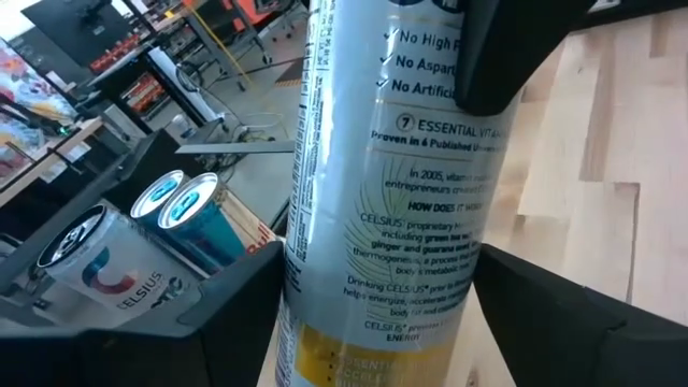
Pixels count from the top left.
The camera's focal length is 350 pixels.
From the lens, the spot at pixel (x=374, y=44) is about 7 cm away.
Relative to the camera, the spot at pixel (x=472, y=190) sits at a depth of 8 cm.
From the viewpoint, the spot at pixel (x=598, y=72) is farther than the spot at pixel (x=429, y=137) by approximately 32 cm.
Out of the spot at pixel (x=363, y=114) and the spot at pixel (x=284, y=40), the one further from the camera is the spot at pixel (x=284, y=40).
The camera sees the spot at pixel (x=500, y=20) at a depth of 6 cm.
